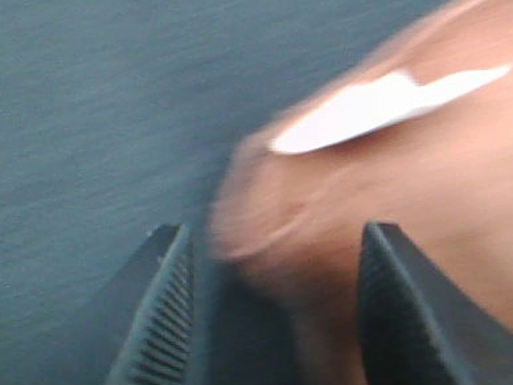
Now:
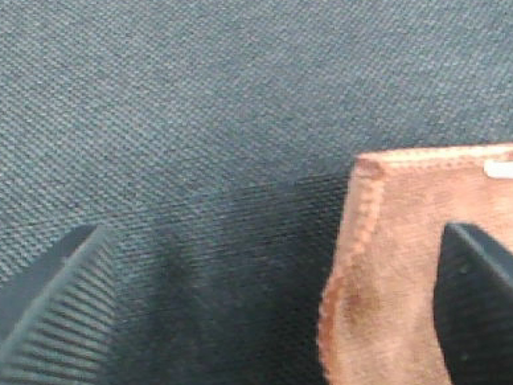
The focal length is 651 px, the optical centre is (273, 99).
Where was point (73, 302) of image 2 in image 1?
on the gripper
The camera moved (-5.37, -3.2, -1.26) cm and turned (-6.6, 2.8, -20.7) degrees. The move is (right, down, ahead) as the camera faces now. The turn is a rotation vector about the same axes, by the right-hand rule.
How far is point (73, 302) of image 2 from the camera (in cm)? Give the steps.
Same point in image 1: it moves with the camera, so can't triangulate
Estimated depth ≈ 9.8 cm
